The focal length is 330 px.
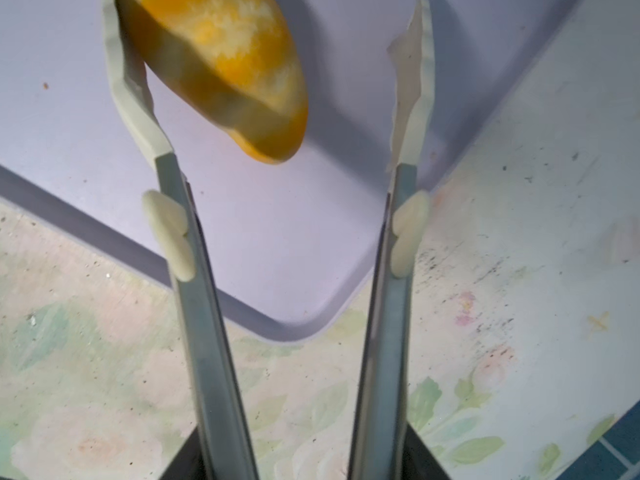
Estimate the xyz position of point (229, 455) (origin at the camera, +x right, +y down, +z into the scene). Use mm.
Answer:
(-18, 40, 63)

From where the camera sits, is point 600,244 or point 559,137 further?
point 600,244

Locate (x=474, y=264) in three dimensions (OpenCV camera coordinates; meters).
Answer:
(0.105, 0.016, 0.235)

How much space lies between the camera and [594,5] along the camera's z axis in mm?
193

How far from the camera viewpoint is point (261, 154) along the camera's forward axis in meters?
0.143

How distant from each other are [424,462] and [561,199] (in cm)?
22.0

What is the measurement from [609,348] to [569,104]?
0.208 meters

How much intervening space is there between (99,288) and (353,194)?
15.6cm

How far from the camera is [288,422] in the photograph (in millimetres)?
247

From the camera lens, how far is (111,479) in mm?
230

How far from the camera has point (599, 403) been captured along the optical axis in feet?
1.056

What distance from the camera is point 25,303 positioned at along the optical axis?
0.176 metres

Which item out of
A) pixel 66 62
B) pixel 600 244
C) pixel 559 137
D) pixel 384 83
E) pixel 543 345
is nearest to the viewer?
pixel 66 62

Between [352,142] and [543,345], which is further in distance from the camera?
[543,345]

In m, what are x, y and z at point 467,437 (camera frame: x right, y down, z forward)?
(0.128, 0.162, 0.298)

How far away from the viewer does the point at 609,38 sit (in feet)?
0.660

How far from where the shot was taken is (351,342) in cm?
23.4

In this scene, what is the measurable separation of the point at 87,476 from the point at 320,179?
0.846ft

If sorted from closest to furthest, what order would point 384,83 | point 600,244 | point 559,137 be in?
point 384,83 < point 559,137 < point 600,244

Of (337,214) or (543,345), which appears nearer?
(337,214)

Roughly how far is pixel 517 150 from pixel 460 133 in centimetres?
4.3

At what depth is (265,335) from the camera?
0.202 metres
